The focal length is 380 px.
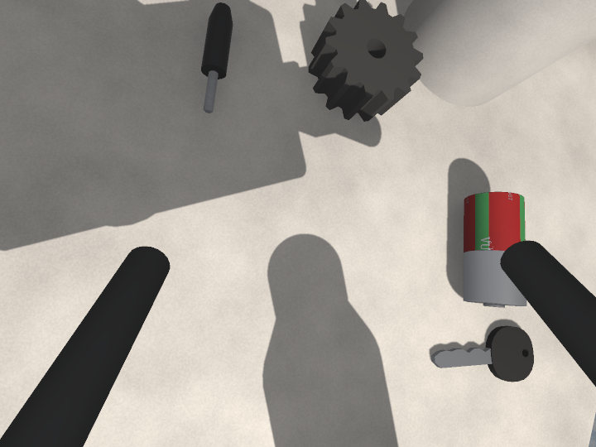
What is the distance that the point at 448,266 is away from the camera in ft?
0.606

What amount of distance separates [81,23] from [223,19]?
0.056m

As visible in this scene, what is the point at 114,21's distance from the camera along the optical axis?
155mm

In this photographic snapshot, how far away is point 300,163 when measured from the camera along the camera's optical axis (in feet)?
0.557

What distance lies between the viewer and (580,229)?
0.214 meters

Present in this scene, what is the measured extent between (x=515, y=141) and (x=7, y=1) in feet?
0.803

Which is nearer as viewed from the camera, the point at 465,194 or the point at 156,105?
the point at 156,105

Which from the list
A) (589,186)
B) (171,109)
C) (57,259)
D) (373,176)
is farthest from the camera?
(589,186)

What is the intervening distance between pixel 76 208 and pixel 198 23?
0.094 m

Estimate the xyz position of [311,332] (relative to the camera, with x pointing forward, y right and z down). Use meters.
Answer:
(0.159, 0.006, 0.046)

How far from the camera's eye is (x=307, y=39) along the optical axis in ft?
0.594

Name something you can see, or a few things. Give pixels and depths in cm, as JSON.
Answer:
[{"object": "gear", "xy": [360, 69], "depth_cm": 16.0}, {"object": "plug", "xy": [216, 50], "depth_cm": 15.5}, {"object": "battery", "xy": [487, 246], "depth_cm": 16.8}, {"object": "key", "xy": [498, 354], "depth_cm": 18.1}]

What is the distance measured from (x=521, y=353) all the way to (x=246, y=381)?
13.5 cm

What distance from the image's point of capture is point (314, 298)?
0.162m

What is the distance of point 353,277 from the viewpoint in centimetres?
16.9

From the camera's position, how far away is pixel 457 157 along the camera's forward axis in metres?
0.196

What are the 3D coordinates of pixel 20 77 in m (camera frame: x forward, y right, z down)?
(0.142, -0.104, -0.055)
